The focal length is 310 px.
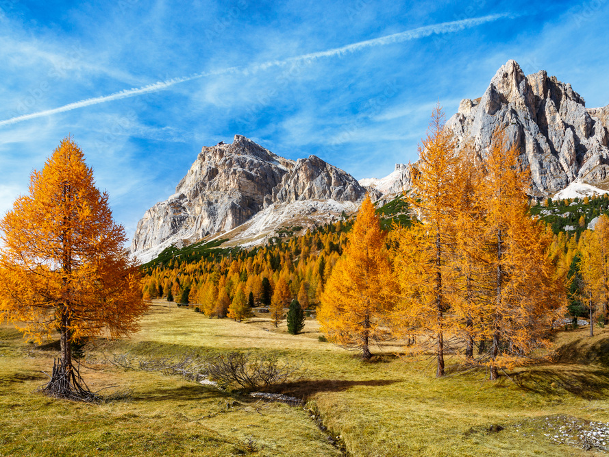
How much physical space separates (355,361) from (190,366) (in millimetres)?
13551

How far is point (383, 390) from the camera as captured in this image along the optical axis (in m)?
18.7

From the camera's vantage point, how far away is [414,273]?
18.5 m

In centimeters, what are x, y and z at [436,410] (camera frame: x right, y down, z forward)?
(614, 843, 1416)

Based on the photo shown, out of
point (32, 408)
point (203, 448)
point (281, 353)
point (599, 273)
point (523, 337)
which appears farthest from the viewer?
point (599, 273)

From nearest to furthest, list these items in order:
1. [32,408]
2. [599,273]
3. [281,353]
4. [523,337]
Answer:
[32,408]
[523,337]
[281,353]
[599,273]

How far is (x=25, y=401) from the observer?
492 inches

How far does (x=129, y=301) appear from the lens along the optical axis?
15820 mm

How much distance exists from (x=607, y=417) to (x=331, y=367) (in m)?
16.7

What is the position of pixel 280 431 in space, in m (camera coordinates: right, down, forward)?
(-0.95, 8.34, 12.76)

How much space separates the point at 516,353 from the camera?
16.7m

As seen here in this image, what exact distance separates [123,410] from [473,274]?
18584 millimetres

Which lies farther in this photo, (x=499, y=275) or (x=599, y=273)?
(x=599, y=273)

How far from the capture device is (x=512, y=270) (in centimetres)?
1697

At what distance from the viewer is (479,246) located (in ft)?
56.4

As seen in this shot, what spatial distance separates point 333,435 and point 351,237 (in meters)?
16.7

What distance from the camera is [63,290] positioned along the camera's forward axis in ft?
47.9

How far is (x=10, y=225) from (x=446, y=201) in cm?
2187

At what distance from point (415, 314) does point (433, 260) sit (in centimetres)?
341

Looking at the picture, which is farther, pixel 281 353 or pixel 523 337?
pixel 281 353

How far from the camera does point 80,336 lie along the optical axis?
48.8 feet

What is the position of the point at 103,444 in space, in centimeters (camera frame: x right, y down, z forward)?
(-560, 605, 890)
